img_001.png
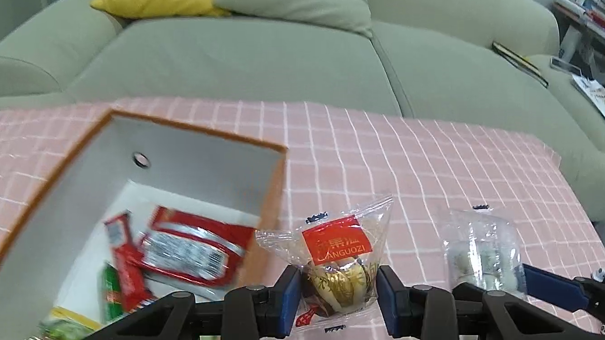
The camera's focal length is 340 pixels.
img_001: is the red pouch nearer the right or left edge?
Left

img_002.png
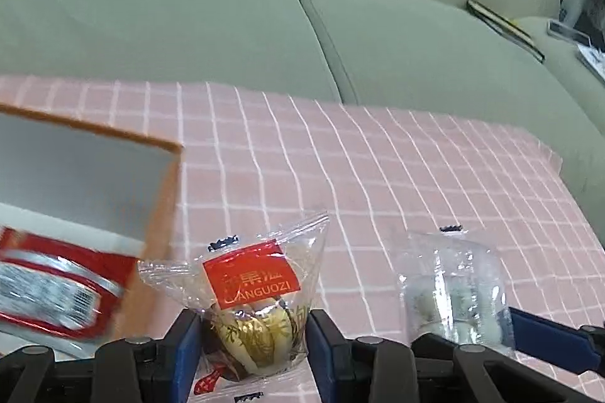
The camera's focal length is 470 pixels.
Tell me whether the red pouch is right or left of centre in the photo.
Left

